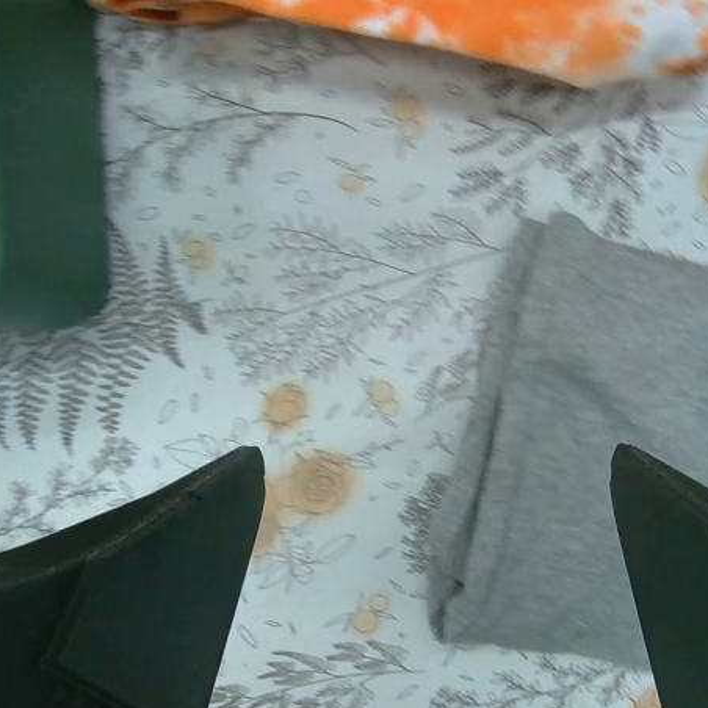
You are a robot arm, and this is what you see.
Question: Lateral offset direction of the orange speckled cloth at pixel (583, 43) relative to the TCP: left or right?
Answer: right

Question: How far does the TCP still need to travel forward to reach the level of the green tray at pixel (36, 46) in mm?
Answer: 162

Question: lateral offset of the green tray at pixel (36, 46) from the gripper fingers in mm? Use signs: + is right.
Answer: -152

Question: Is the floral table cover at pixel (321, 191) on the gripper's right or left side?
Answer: left

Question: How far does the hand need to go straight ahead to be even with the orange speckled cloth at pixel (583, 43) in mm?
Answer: 164

